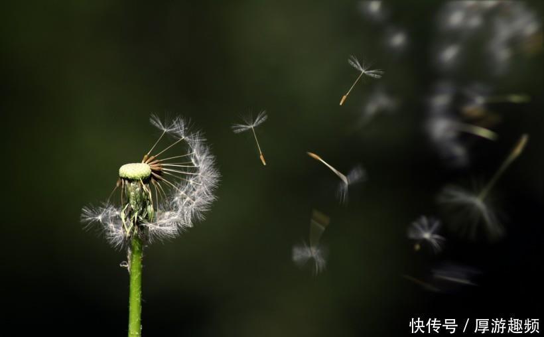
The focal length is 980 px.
length estimate for the dandelion seed head at (160, 190) (inches) = 1.5
